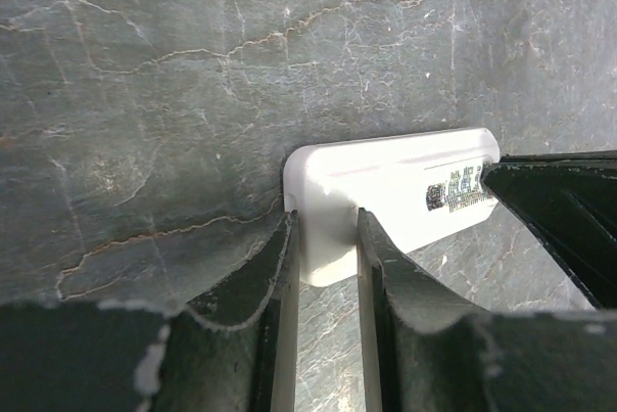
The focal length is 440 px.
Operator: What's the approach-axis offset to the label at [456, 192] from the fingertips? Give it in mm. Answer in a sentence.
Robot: For the fingertips to be even with the label at [456, 192], the arm must advance 33 mm.
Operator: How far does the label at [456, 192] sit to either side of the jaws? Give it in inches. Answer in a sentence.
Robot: Measured left/right from the fingertips, the label at [456, 192] sits 2.1 in to the right.
